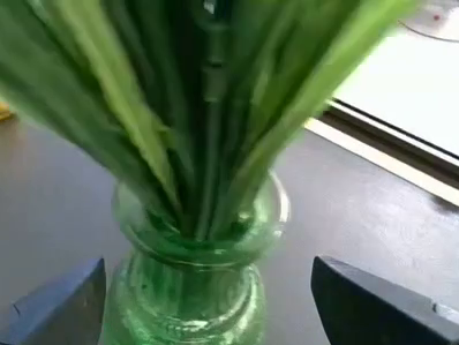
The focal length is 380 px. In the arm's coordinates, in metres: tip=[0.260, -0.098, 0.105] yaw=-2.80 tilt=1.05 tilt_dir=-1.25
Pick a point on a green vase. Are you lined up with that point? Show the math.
Green vase: pixel (193, 312)
Spot straight below the gripper: (219, 272)
Offset right in the picture ≈ -0.006 m
Offset up in the picture ≈ 0.001 m
Picture right, in the arm's axes = (cos(yaw), sin(yaw)) = (cos(-2.80), sin(-2.80)) = (-0.942, -0.335)
Picture up, in the arm's axes = (-sin(yaw), cos(yaw)) = (0.335, -0.942)
Move = offset right × picture right + offset up × picture up = -0.006 × (-0.942, -0.335) + 0.001 × (0.335, -0.942) = (0.006, 0.001) m
Goal = tip + move = (0.260, -0.098) + (0.006, 0.001) = (0.266, -0.097) m
Length of the move = √(0.006² + 0.001²) = 0.006 m
Lined up (within 0.02 m)? 0.006 < 0.02, so yes
